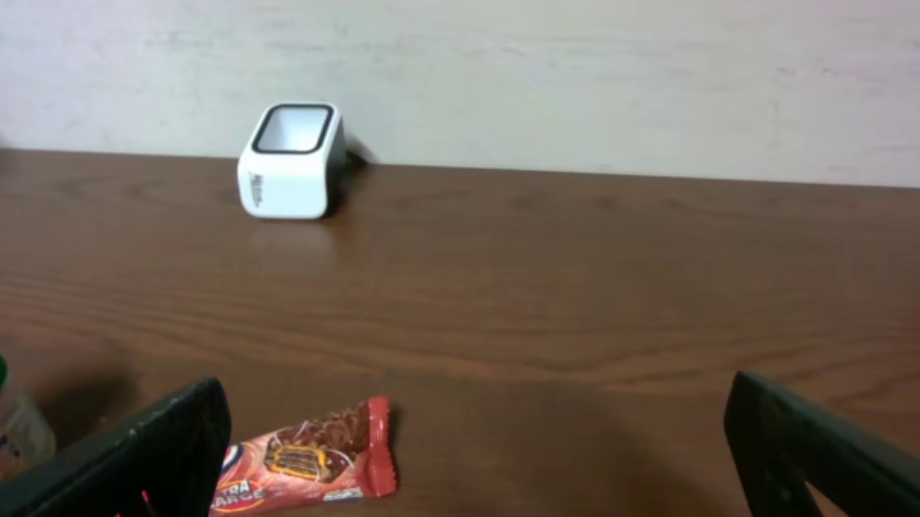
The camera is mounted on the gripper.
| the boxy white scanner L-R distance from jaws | Left 0.17 m. |
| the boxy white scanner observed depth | 0.47 m. |
